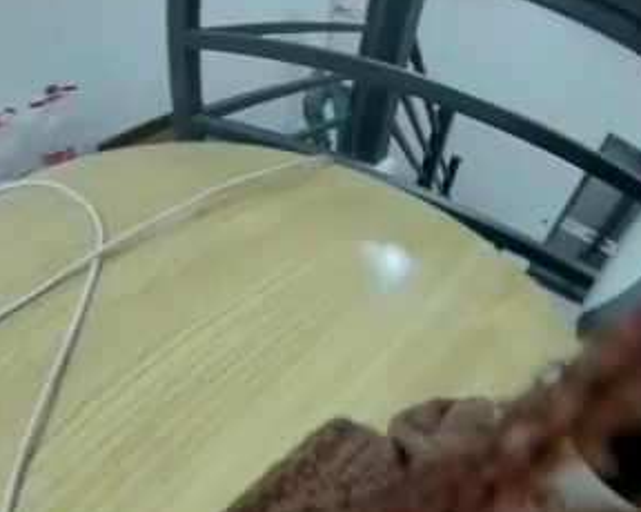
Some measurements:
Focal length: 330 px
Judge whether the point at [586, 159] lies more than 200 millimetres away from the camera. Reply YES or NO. YES
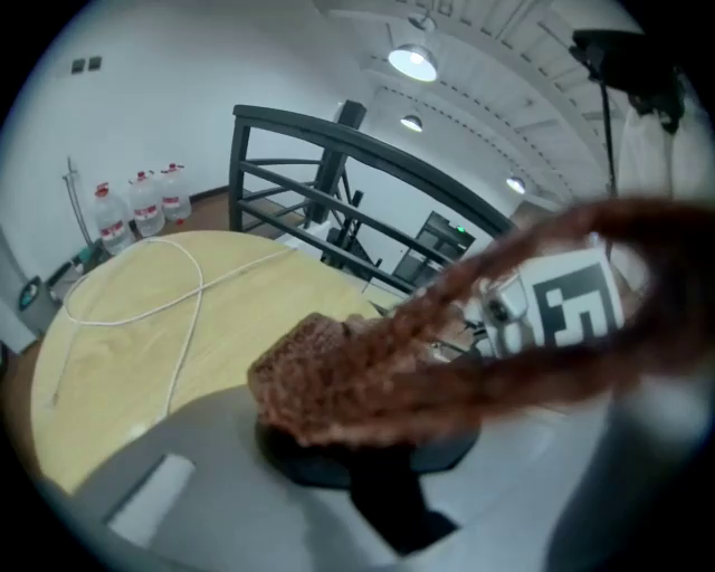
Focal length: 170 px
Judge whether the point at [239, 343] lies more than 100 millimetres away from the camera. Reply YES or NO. YES
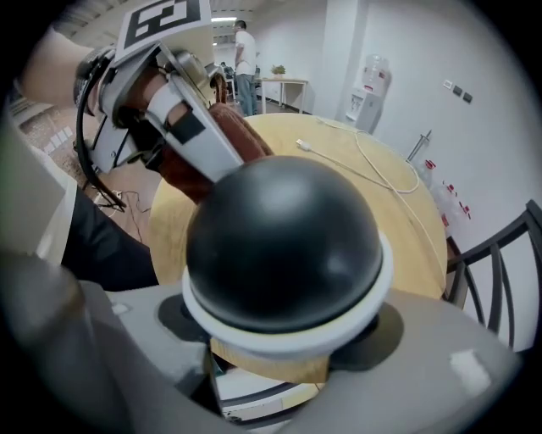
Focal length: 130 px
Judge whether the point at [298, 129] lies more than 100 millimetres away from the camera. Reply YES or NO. YES
